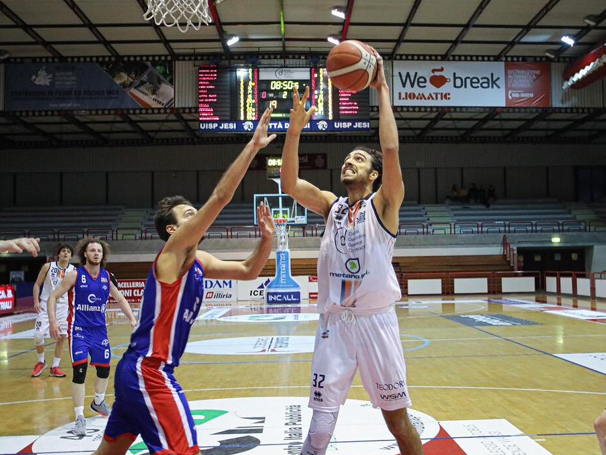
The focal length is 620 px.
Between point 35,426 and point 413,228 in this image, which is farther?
point 413,228

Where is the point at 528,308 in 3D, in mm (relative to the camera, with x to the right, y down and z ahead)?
(6651, 2398, 18474)

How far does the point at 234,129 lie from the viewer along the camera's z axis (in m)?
16.8

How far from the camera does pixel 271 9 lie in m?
17.2

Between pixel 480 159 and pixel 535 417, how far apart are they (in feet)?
96.1

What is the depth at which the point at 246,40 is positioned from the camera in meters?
19.4

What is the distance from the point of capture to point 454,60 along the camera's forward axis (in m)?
20.4

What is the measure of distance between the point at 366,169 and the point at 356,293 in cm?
77

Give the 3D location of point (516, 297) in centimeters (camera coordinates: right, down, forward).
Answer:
(800, 263, 2345)

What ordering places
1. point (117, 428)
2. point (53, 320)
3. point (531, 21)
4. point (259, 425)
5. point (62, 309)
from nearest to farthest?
point (117, 428), point (259, 425), point (53, 320), point (62, 309), point (531, 21)

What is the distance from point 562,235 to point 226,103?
1838cm

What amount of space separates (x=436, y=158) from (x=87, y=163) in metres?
18.7

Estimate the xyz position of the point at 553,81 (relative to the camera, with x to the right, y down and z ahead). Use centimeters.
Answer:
(815, -476, 2012)

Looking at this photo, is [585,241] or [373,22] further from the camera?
[585,241]

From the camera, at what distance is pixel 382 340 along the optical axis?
11.5ft

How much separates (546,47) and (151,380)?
2001cm

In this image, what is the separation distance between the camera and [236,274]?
363 centimetres

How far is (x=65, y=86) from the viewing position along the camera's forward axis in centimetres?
1904

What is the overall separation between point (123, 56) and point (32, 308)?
32.7 feet

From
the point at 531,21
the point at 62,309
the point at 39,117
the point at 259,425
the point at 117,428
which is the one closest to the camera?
the point at 117,428

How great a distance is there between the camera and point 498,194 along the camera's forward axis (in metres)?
34.5

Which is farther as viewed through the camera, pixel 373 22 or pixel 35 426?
pixel 373 22

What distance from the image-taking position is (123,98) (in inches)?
748
